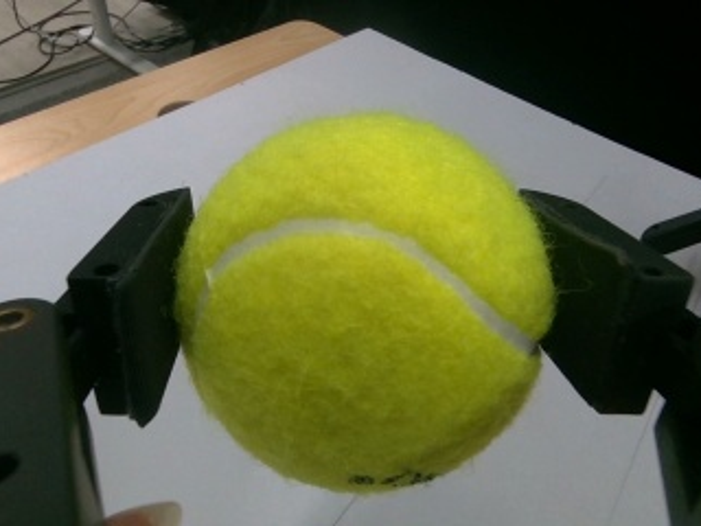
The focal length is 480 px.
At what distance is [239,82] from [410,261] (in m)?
0.416

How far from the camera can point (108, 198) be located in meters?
0.312

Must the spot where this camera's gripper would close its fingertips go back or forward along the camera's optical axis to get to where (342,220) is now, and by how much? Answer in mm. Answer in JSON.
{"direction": "back", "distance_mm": 34}

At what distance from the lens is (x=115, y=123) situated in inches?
15.91

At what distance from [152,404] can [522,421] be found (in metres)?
0.215

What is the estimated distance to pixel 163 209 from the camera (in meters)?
0.097

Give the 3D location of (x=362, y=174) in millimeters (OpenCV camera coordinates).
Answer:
(2, -14, 75)

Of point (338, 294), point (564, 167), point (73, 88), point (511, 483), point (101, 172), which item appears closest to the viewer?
point (338, 294)

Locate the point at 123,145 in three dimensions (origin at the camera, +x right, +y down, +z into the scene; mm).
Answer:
(-173, -89, 351)

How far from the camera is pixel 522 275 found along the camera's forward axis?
8.1cm

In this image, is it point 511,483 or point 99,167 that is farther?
point 99,167

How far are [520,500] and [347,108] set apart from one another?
0.333 m

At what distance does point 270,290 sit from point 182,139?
332 mm

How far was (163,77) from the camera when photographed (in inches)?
18.22

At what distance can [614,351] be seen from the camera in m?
0.083

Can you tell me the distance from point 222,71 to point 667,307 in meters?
0.493

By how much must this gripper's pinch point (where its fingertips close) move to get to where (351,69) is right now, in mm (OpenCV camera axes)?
(2, -191, 373)

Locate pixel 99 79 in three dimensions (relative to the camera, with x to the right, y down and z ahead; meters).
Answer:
(-0.892, -0.651, 1.630)

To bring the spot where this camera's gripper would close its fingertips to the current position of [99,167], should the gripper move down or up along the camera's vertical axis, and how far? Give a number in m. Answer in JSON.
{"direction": "up", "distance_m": 0.064}

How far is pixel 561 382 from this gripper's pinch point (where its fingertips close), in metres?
0.213

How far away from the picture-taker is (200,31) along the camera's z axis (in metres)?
1.857

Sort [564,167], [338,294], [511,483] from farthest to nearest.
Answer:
[564,167] → [511,483] → [338,294]

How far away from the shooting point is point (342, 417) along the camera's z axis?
0.255 feet

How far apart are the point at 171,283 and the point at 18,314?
1.06 inches

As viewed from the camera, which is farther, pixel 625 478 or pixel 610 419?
pixel 610 419

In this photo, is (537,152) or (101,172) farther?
(537,152)

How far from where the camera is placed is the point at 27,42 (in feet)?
5.707
